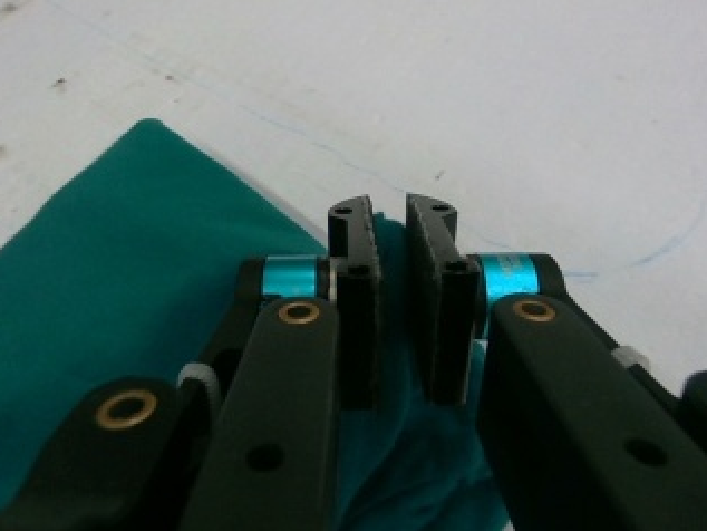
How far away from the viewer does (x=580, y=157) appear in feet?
0.541

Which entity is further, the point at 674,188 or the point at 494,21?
the point at 494,21

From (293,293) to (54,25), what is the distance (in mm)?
313

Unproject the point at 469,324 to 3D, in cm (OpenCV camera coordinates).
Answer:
(2.2, 1.1, 9.3)

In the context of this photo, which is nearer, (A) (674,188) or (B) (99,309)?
(A) (674,188)

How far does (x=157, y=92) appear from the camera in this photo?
240mm

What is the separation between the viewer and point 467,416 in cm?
11.8

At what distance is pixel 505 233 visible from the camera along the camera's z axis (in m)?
0.159

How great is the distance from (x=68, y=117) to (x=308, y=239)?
169 millimetres

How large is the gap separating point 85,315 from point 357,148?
0.119 m

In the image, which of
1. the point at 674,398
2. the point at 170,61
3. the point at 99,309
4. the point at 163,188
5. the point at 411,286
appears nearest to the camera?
the point at 674,398

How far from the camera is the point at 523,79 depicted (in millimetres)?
187

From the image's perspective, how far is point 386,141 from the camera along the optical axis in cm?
18.9

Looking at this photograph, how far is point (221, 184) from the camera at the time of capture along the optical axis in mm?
192

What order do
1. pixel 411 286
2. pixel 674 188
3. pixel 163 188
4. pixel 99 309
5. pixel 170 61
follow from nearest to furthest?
pixel 411 286 → pixel 674 188 → pixel 99 309 → pixel 163 188 → pixel 170 61

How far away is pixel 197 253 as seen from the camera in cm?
17.7

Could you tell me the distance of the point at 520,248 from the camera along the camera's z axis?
0.155 metres

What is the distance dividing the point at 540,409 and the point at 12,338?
18.7 cm

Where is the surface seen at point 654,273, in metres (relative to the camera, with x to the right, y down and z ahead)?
(0.088, 0.002, 0.141)

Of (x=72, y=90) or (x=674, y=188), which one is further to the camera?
(x=72, y=90)

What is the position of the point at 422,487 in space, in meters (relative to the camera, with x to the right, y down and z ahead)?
(0.016, 0.052, 0.114)

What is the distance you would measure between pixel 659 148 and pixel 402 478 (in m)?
0.134
